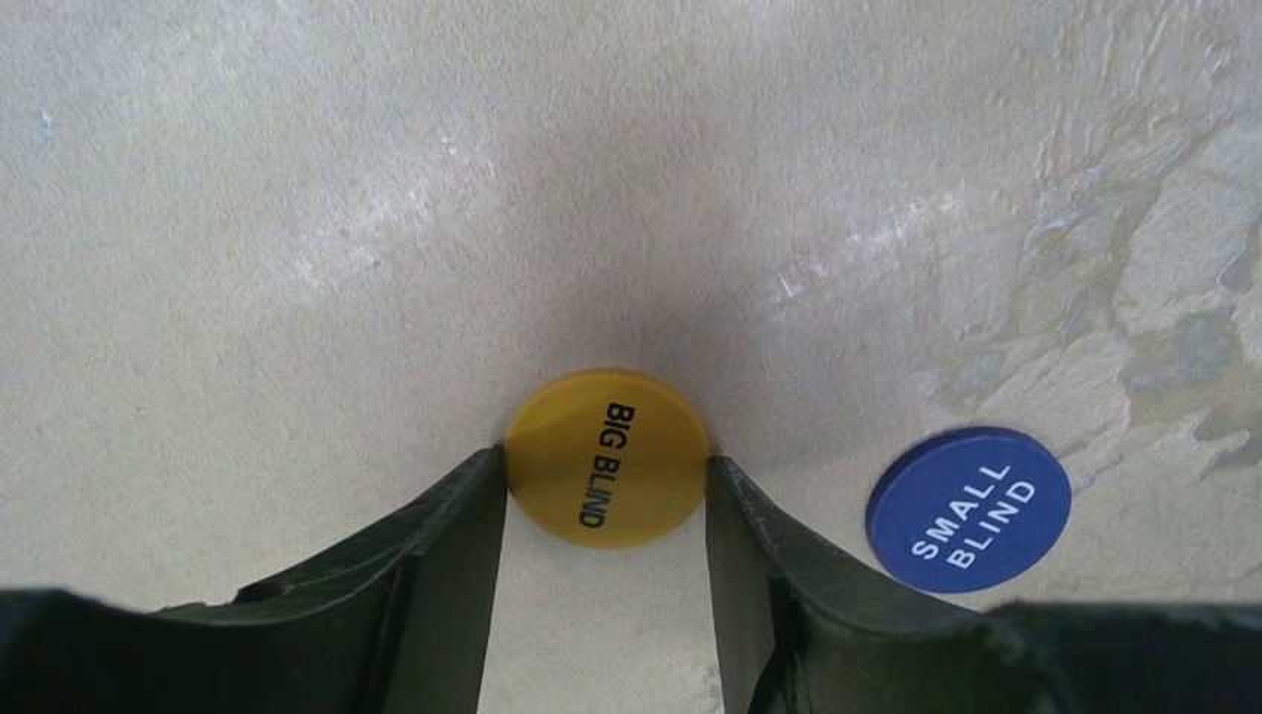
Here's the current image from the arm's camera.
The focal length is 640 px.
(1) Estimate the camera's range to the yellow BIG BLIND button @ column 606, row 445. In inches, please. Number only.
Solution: 5.6
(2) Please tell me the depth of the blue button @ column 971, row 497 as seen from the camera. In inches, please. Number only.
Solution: 6.0
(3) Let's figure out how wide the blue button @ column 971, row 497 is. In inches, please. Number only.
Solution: 1.9
